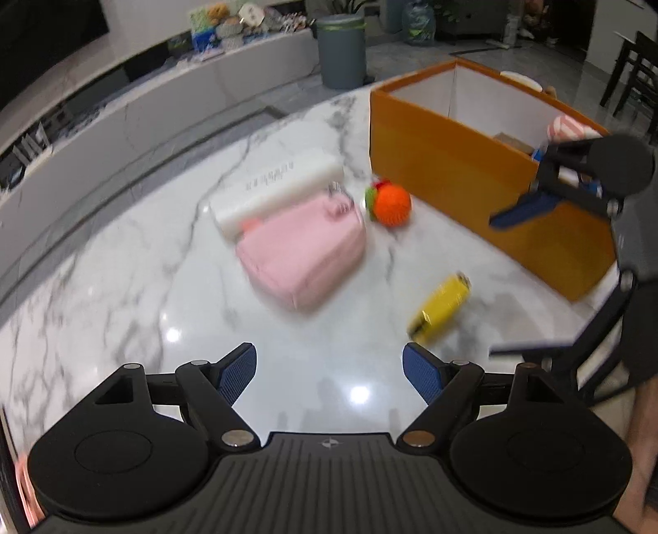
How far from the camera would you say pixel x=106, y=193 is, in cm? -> Maybe 116.9 centimeters.
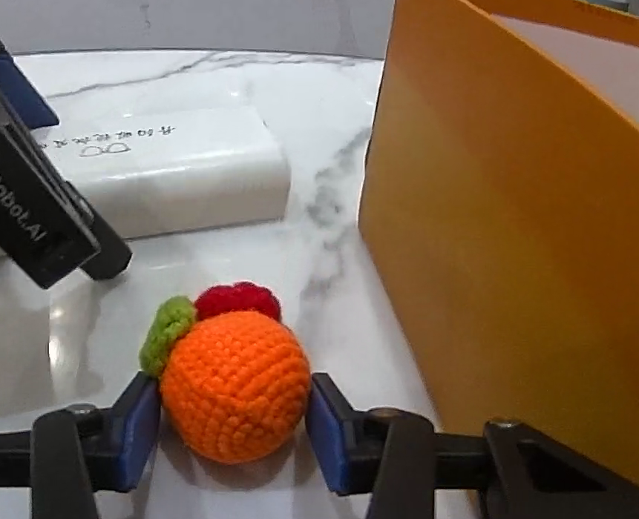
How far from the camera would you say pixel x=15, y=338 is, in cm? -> Maybe 16.1 centimeters.
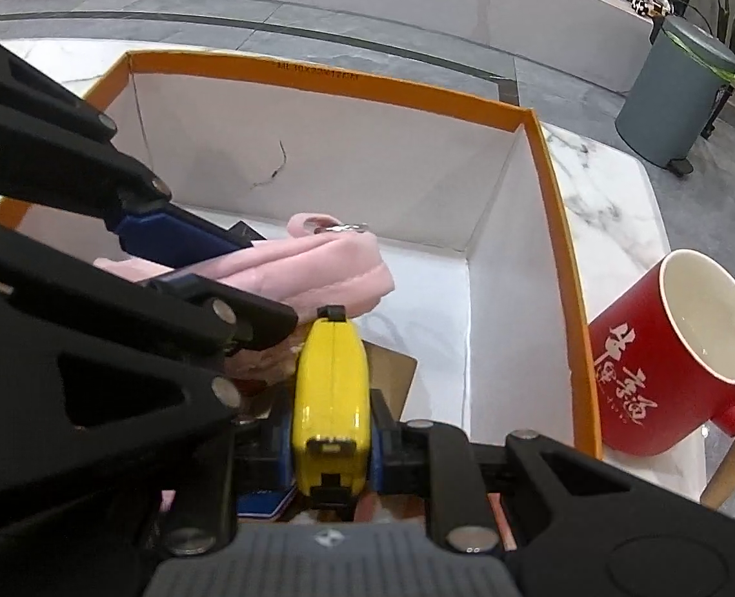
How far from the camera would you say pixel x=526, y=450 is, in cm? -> Maybe 9.0 centimeters.
